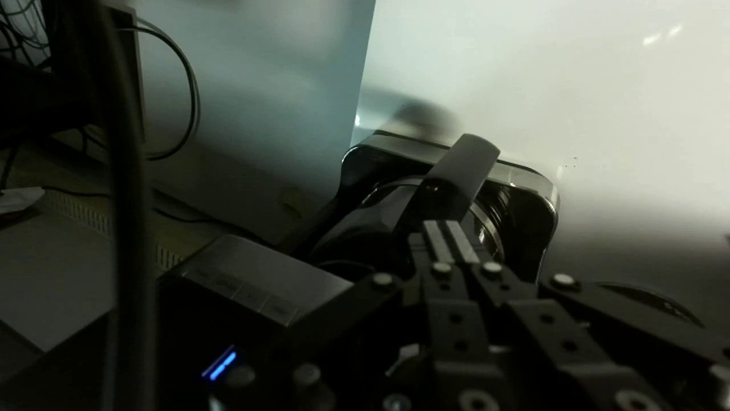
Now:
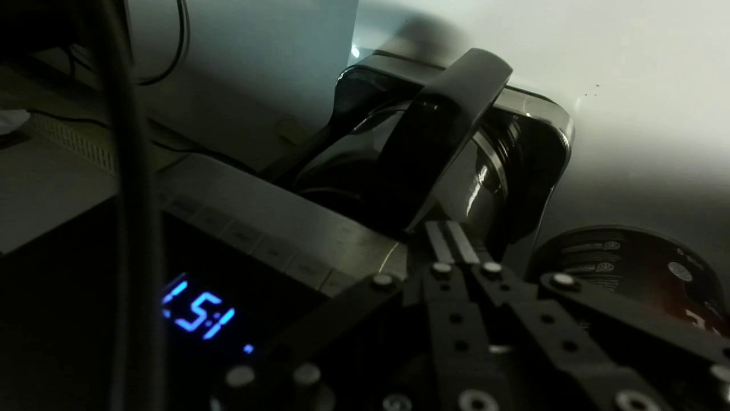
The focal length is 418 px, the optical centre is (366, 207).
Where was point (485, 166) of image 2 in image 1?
[481, 233]
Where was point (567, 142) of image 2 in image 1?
[553, 209]
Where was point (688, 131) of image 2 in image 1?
[659, 196]
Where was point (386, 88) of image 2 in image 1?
[388, 164]
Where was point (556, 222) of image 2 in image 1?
hidden
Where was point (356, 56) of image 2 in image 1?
[358, 133]
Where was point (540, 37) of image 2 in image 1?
[521, 118]
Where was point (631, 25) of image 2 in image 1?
[598, 109]
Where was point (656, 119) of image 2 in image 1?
[630, 186]
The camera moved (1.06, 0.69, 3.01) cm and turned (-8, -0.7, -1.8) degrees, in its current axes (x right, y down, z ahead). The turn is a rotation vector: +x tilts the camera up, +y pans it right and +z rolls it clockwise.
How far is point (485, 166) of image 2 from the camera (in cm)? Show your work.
Same point in image 1: (481, 233)
Lens distortion: small
Without the rotation = (481, 233) rotated by (8, 0.7, 1.8) degrees = (487, 178)
Parallax in y = 178 − 166 = 12 px
Pixels from centre = 178 − 207 = -29 px
Depth = (focal length × move down − pixels from centre × move ahead) / parallax = (418 × 0.69 − (-29) × 3.01) / 12 = (288.42 − (-87.29)) / 12 = 375.71 / 12 = 31.3 cm
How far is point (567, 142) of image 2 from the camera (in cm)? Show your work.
Same point in image 1: (553, 209)
Lens distortion: small
Without the rotation = (553, 209) rotated by (8, 0.7, 1.8) degrees = (561, 156)
Parallax in y = 156 − 142 = 14 px
Pixels from centre = 156 − 207 = -51 px
Depth = (focal length × move down − pixels from centre × move ahead) / parallax = (418 × 0.69 − (-51) × 3.01) / 14 = (288.42 − (-153.51)) / 14 = 441.93 / 14 = 31.6 cm
